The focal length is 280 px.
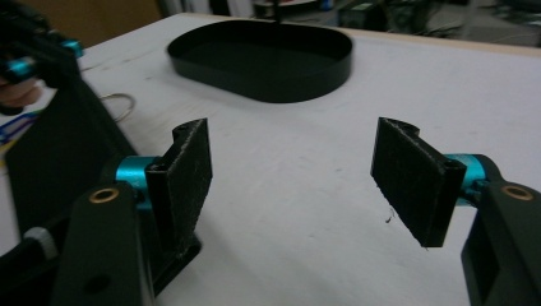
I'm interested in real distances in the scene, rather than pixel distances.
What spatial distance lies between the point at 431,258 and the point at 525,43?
80.90 inches

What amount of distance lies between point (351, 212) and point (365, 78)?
192 mm

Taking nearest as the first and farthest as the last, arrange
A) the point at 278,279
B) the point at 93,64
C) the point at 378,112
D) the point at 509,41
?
the point at 278,279
the point at 378,112
the point at 93,64
the point at 509,41

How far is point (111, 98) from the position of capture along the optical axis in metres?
0.386

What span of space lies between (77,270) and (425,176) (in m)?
0.087

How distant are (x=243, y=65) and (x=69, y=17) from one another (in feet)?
5.662

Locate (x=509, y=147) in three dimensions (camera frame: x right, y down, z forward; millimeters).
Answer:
(182, -5, 208)

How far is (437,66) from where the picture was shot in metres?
0.314

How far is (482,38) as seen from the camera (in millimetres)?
1674

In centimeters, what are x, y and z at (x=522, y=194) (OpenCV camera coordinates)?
(6.4, 1.0, 6.9)

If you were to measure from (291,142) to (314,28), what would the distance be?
0.220 m

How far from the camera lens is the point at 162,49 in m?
0.522

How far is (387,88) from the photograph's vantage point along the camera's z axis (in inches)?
11.67

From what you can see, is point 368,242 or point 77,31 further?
point 77,31

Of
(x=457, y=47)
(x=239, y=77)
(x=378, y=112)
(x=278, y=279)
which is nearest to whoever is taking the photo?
(x=278, y=279)

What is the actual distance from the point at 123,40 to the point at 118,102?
333mm

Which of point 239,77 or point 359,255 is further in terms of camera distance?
point 239,77

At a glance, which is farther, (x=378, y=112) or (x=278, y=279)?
(x=378, y=112)

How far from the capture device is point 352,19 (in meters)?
1.483

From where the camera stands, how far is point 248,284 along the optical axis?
161 mm

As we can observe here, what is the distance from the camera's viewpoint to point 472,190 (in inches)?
3.16

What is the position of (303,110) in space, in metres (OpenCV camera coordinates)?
(0.035, -0.045, 0.289)

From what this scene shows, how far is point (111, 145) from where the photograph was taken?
171 mm
